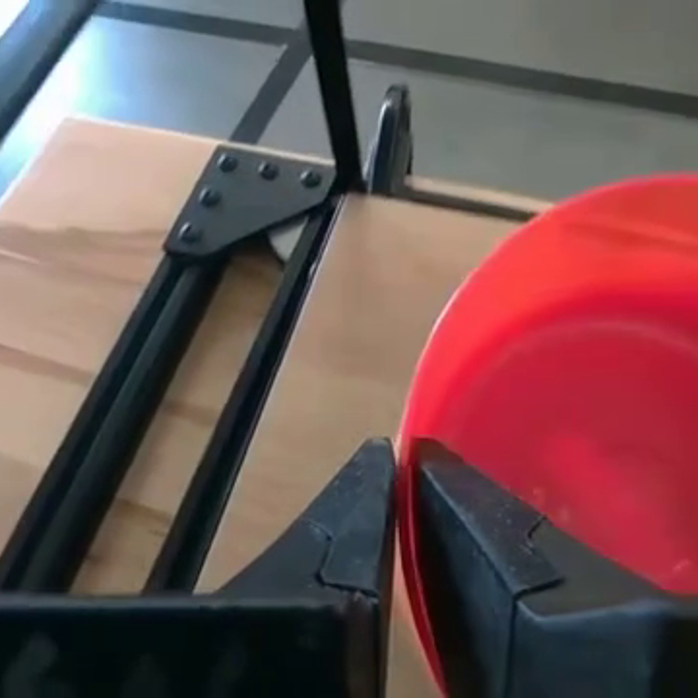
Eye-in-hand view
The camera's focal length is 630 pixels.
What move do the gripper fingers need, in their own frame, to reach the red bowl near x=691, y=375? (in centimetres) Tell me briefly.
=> I'd say 7.2 centimetres right, 0.0 centimetres up and 4.1 centimetres forward.
